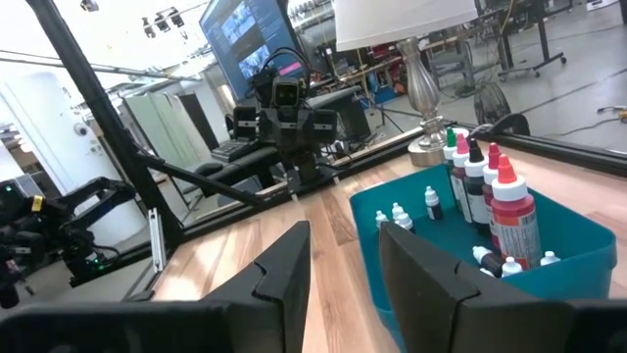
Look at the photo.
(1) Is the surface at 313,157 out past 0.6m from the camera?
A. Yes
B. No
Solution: A
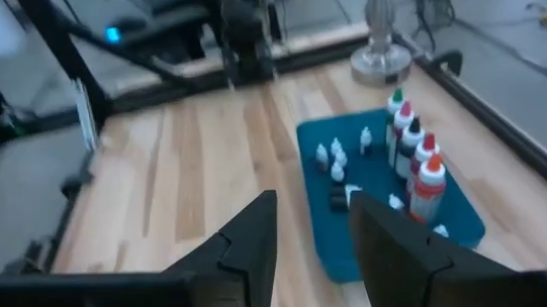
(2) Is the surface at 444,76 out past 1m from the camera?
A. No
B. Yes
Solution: A
